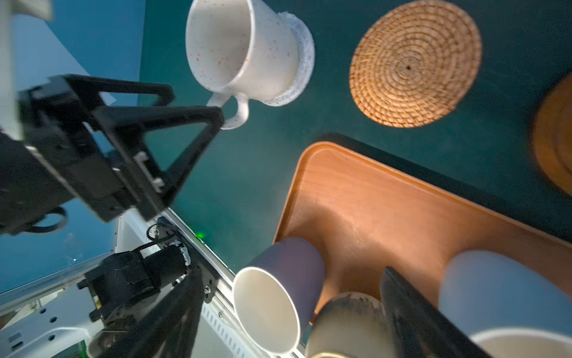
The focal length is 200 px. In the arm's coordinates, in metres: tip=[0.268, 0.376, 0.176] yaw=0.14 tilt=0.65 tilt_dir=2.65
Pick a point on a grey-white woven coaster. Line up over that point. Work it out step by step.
Grey-white woven coaster: at (304, 59)
Spot straight below the gripper: (357, 199)
Error right in the image ≈ -0.063 m
Error up in the image ≈ 0.153 m
Image right, in the arm's axes = (cos(yaw), sin(yaw)) = (cos(0.14), sin(0.14)) = (0.990, 0.140)
Image up, in the arm's axes = (-sin(yaw), cos(yaw)) = (-0.140, 0.990)
Move = error right * image right + error up * image up = -0.063 * (0.990, 0.140) + 0.153 * (-0.140, 0.990) = (-0.084, 0.143) m
New position = tip + move = (0.268, 0.376) + (-0.084, 0.143) = (0.184, 0.519) m
Distance to move = sqrt((-0.084)^2 + 0.143^2) = 0.166 m
Lined up before the move (within 0.02 m)? 0.166 >= 0.02, so no
